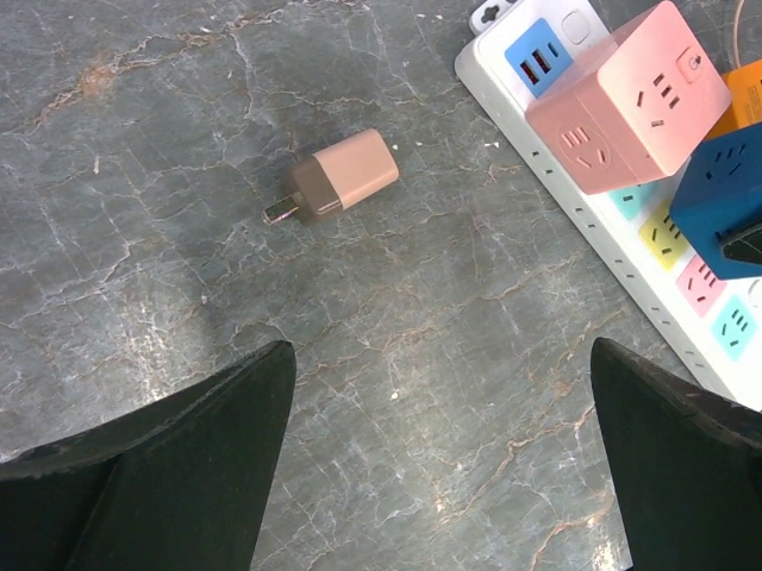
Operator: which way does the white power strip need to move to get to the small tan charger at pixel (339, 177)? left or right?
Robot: Left
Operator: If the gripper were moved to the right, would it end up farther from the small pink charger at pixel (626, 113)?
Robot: Nope
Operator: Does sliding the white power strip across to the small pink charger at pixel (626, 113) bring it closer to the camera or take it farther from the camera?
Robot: Closer
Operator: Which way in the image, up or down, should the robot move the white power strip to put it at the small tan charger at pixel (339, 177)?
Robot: Up
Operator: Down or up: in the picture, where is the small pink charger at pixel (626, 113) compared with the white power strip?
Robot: Up
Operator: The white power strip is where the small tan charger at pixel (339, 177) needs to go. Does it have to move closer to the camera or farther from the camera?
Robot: Farther
